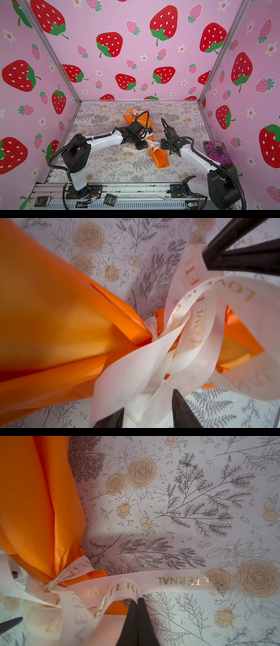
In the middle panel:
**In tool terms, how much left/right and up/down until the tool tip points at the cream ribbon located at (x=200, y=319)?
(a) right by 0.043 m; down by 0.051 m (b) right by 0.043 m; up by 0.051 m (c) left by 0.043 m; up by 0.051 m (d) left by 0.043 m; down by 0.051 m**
b

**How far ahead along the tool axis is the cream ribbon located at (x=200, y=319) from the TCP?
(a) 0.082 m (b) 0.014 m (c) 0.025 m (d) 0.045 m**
c

